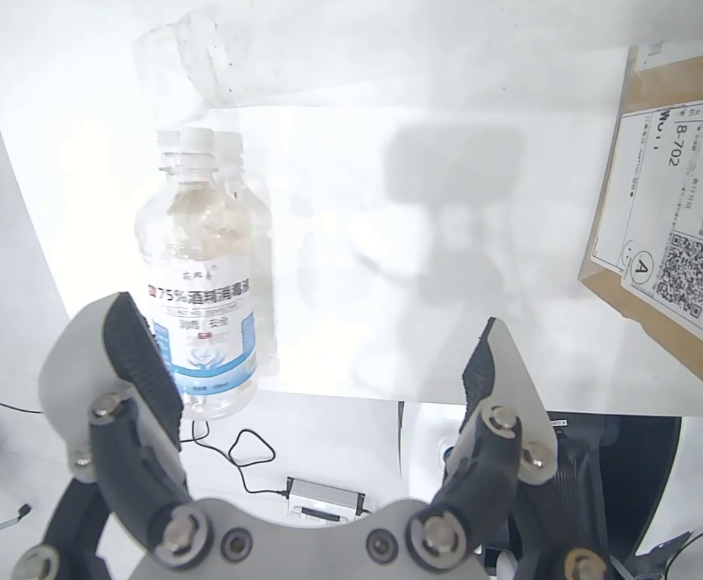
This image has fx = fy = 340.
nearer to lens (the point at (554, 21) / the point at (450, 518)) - the point at (450, 518)
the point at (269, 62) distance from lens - 18.6cm
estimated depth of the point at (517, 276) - 22.2cm
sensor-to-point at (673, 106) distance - 14.0cm
